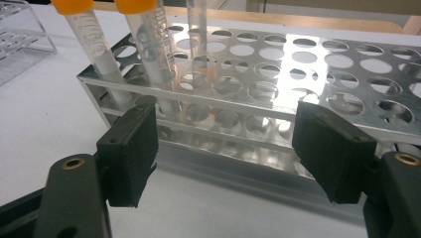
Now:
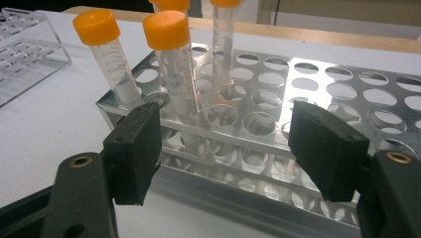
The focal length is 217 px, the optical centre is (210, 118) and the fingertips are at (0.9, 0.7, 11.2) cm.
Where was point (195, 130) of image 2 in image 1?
[169, 94]
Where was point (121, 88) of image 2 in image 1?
[100, 61]
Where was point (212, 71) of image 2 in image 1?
[190, 47]
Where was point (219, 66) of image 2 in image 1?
[197, 42]
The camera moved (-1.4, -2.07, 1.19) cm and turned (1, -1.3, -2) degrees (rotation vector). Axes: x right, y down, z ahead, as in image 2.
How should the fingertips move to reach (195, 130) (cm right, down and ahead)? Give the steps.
In image 1: (169, 94)
Lens distortion: small
Without the rotation = (169, 94) rotated by (-1, 1.3, 2) degrees = (175, 97)
Parallax in y = 97 - 130 = -33 px
Pixels from centre = 97 - 118 = -21 px
Depth = (focal length * move down - pixels from centre * move ahead) / parallax = (217 * (-2.07) - (-21) * 1.19) / (-33) = (-449.19 - (-24.99)) / (-33) = -424.2 / (-33) = 12.9 cm
Right of the camera = (x - centre x) * depth / focal length = (195 - 210) * 12.9 / 217 = -0.9 cm
Down from the camera = (y - centre y) * depth / focal length = (130 - 118) * 12.9 / 217 = 0.7 cm
Offset = (right, down, depth) - fingertips = (-0.9, 0.7, 12.9) - (0.9, 0.7, 11.2) = (-1.8, 0.0, 1.7) cm
Between the fingers? maybe
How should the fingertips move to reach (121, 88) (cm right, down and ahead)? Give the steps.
In image 1: (100, 61)
Lens distortion: small
Without the rotation = (100, 61) rotated by (-1, 1.3, 2) degrees = (109, 62)
Parallax in y = 62 - 88 = -26 px
Pixels from centre = 62 - 118 = -56 px
Depth = (focal length * move down - pixels from centre * move ahead) / parallax = (217 * (-2.07) - (-56) * 1.19) / (-26) = (-449.19 - (-66.64)) / (-26) = -382.55 / (-26) = 14.7 cm
Right of the camera = (x - centre x) * depth / focal length = (121 - 210) * 14.7 / 217 = -6.0 cm
Down from the camera = (y - centre y) * depth / focal length = (88 - 118) * 14.7 / 217 = -2.0 cm
Offset = (right, down, depth) - fingertips = (-6.0, -2.0, 14.7) - (0.9, 0.7, 11.2) = (-6.9, -2.7, 3.5) cm
Between the fingers? no
